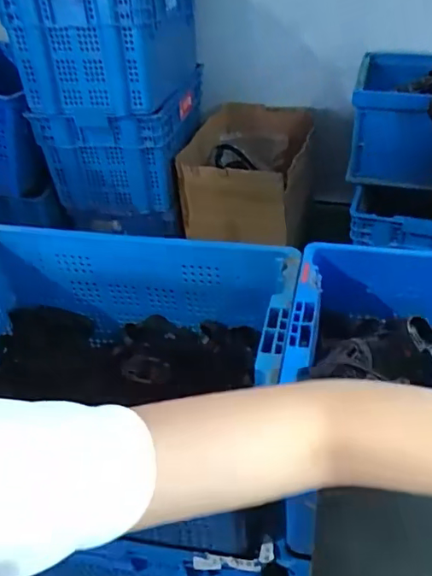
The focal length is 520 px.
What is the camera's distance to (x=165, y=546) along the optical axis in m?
0.77

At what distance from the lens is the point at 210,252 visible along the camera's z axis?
2.829ft

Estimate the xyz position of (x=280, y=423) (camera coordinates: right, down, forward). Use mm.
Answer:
(36, 75, 282)

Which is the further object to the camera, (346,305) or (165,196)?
(165,196)

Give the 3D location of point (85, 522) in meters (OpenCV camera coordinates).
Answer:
(-0.055, 0.099, 0.220)

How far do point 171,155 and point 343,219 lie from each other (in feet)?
2.54

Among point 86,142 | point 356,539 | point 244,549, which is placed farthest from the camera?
point 86,142

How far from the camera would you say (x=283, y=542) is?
2.462ft

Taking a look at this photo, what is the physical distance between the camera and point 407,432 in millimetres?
277

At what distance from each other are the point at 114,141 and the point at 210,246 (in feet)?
2.46

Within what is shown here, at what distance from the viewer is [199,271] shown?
0.89m

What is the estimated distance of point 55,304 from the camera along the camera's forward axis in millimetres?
1017

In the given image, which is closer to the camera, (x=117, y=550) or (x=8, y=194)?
(x=117, y=550)

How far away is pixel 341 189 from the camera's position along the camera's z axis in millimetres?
1912

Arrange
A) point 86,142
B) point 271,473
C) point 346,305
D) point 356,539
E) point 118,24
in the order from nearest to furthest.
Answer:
point 271,473 < point 356,539 < point 346,305 < point 118,24 < point 86,142

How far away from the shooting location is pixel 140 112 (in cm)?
138.7

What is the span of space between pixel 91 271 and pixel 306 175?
1164 millimetres

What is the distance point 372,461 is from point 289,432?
51 mm

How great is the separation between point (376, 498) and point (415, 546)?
0.119ft

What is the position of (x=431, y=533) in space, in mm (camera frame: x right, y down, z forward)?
(138, 157, 315)

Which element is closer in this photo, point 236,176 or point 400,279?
point 400,279

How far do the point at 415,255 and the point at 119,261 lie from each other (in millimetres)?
490

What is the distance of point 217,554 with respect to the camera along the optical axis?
75.0 cm
